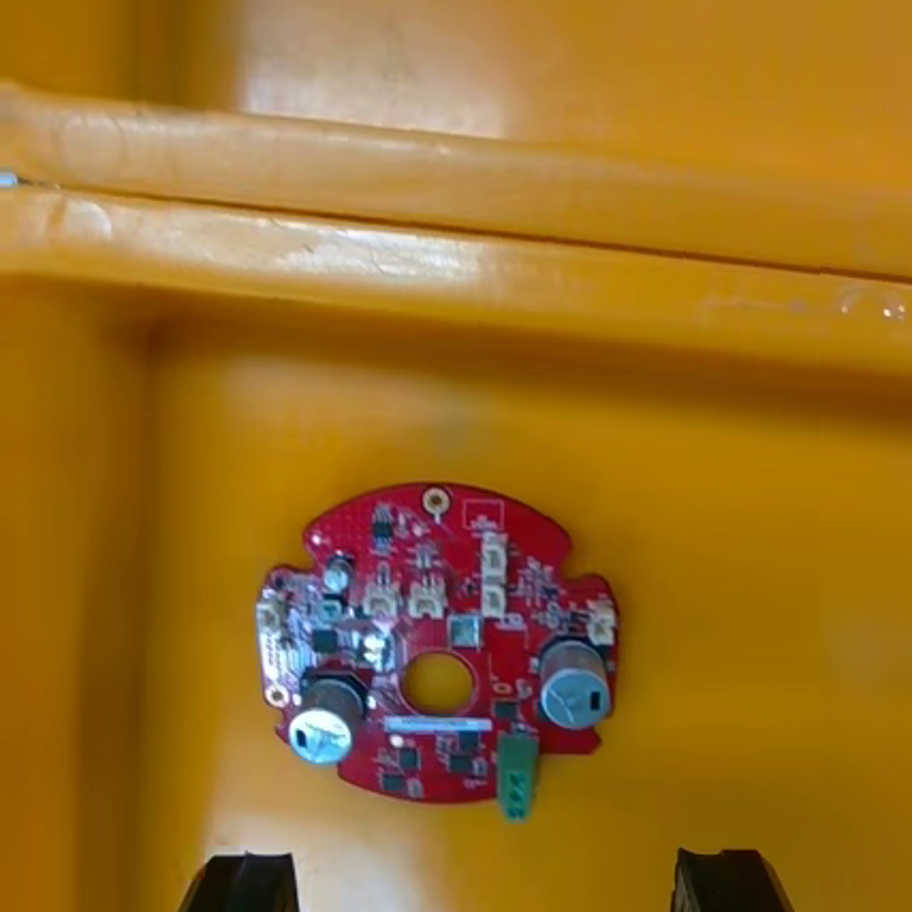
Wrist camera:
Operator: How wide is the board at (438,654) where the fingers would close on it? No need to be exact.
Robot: Approx. 90 mm.
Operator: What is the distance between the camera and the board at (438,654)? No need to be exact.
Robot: Approx. 216 mm.
